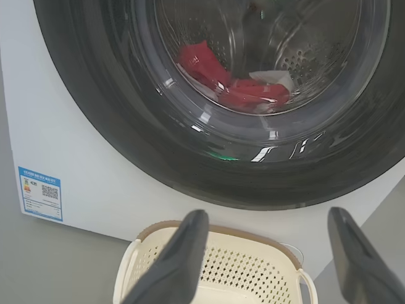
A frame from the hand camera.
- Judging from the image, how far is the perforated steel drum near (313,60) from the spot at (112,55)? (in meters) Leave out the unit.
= 0.275
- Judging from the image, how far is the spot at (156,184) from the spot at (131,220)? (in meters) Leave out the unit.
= 0.113
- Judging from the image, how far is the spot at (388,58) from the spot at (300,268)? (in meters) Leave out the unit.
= 0.366
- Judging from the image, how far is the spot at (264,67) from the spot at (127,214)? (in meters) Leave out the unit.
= 0.358
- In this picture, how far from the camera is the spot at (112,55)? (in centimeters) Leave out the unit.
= 39.0
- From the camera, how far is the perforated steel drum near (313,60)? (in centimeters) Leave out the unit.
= 44.0
